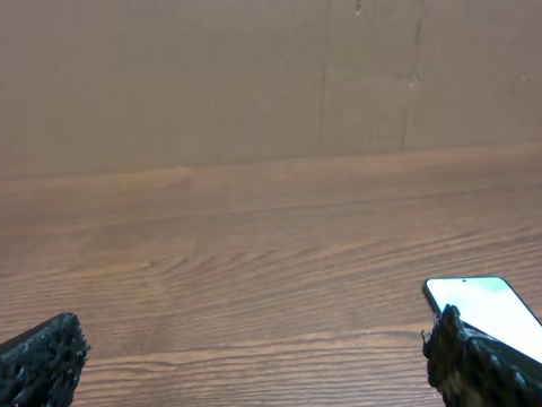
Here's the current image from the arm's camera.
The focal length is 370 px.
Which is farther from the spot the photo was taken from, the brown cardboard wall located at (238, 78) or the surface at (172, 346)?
The brown cardboard wall located at (238, 78) lies farther out.
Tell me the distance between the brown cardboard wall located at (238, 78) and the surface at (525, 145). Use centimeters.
They're about 51.3 centimeters apart.
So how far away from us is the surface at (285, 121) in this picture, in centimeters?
60.5 centimeters, roughly.
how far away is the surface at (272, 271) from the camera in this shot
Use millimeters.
I'd estimate 373 millimeters.
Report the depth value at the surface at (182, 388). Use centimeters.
Maybe 26.3 centimeters.
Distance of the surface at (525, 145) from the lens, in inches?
Estimated at 25.6 inches.
